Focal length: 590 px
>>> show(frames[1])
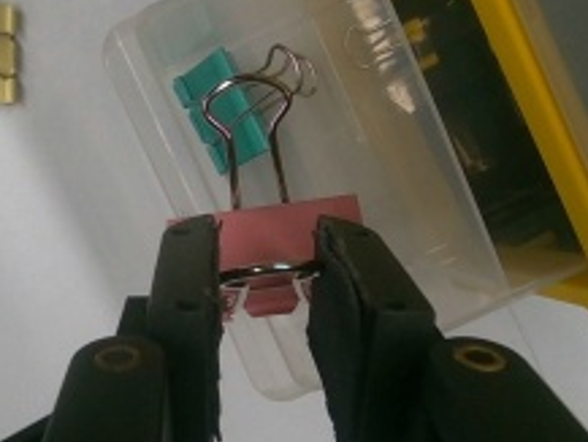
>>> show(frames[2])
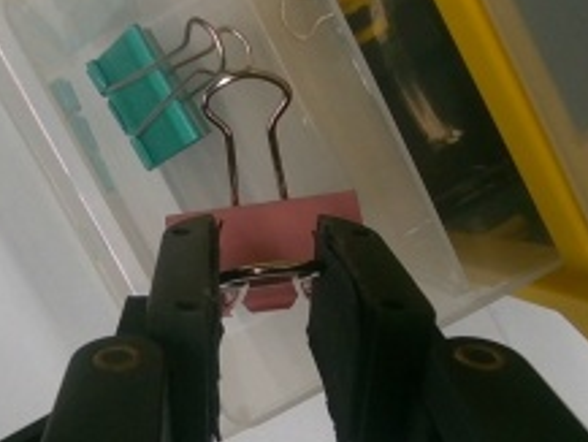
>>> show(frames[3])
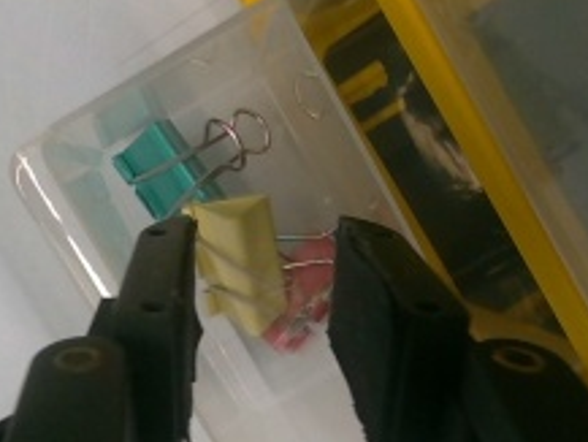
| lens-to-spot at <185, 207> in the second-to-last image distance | 23.7 centimeters |
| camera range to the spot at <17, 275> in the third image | 23.1 centimeters |
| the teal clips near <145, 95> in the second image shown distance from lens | 19.4 centimeters |
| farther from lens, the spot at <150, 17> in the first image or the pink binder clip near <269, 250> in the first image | the spot at <150, 17> in the first image |
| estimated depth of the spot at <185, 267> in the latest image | 9.7 centimeters |
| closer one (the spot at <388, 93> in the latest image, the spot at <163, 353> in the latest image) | the spot at <163, 353> in the latest image |
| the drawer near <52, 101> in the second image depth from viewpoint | 12.9 centimeters |
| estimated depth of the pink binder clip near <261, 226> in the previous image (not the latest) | 12.5 centimeters |
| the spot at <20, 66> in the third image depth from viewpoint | 22.9 centimeters |
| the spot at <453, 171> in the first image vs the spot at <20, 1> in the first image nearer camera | the spot at <453, 171> in the first image |
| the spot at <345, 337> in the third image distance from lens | 10.2 centimeters |
